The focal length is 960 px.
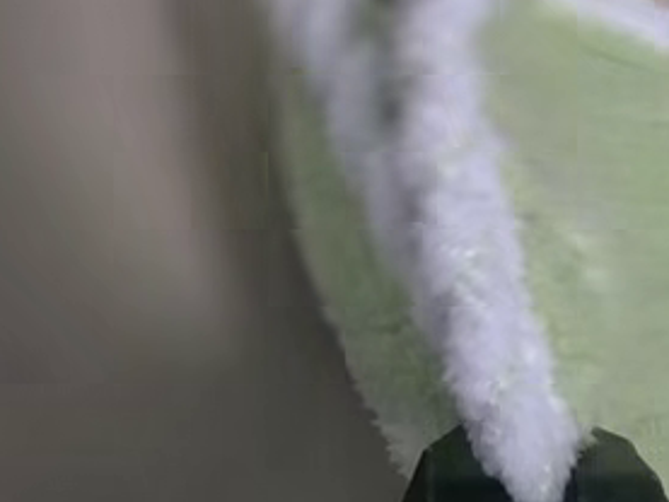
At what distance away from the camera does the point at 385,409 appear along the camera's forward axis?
10.8cm

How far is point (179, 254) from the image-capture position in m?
0.116

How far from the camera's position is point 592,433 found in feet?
0.251

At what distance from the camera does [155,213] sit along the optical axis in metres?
0.116
